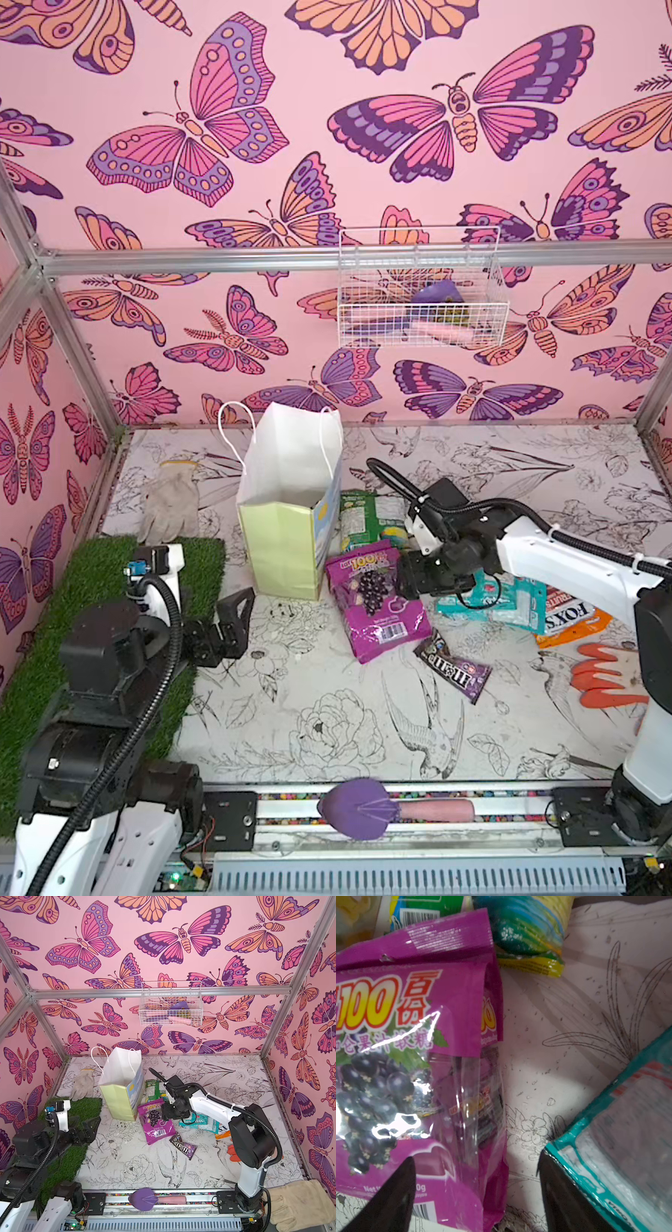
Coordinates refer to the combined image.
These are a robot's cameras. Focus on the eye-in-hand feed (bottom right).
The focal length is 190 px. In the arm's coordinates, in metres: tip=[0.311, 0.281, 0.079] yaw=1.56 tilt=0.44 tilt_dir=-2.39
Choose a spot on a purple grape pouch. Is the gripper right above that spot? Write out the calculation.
Purple grape pouch: at (387, 1070)
Spot straight below the gripper: (476, 1164)
Offset right in the picture ≈ -0.049 m
Offset up in the picture ≈ 0.042 m
Picture right, in the arm's axes = (cos(yaw), sin(yaw)) = (cos(1.56), sin(1.56)) = (0.011, 1.000)
Picture up, in the arm's axes = (-sin(yaw), cos(yaw)) = (-1.000, 0.011)
Move = offset right × picture right + offset up × picture up = -0.049 × (0.011, 1.000) + 0.042 × (-1.000, 0.011) = (-0.043, -0.049) m
Goal = tip + move = (0.311, 0.281) + (-0.043, -0.049) = (0.268, 0.232) m
Distance to move = √((-0.043)² + (-0.049)²) = 0.065 m
Lined up (within 0.02 m)? 0.065 ≥ 0.02, so no
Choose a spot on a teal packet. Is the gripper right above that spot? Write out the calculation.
Teal packet: at (663, 1128)
Spot straight below the gripper: (476, 1164)
Offset right in the picture ≈ 0.086 m
Offset up in the picture ≈ 0.021 m
Picture right, in the arm's axes = (cos(yaw), sin(yaw)) = (cos(1.56), sin(1.56)) = (0.011, 1.000)
Picture up, in the arm's axes = (-sin(yaw), cos(yaw)) = (-1.000, 0.011)
Move = offset right × picture right + offset up × picture up = 0.086 × (0.011, 1.000) + 0.021 × (-1.000, 0.011) = (-0.020, 0.086) m
Goal = tip + move = (0.311, 0.281) + (-0.020, 0.086) = (0.291, 0.367) m
Distance to move = √((-0.020)² + 0.086²) = 0.088 m
Lined up (within 0.02 m)? 0.088 ≥ 0.02, so no
